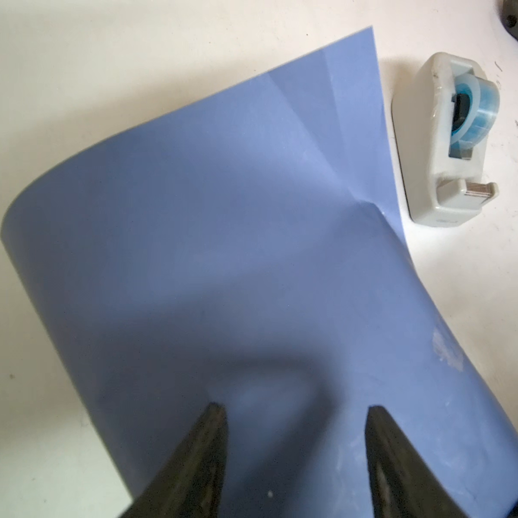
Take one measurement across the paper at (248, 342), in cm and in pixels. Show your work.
Physical span ≈ 13.4 cm
Edges: (84, 403), (418, 279)
Span in pixels = √((418 - 84)² + (403 - 279)²) = 356 px
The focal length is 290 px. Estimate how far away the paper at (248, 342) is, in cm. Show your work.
Distance = focal length × physical span / span in pixels = 290 × 13.4 / 356 = 10.9 cm
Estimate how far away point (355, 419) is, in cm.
10.7
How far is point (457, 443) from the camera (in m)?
0.12
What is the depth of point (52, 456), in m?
0.14
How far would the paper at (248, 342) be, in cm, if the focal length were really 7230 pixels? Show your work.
Distance = focal length × physical span / span in pixels = 7230 × 13.4 / 356 = 272.1 cm
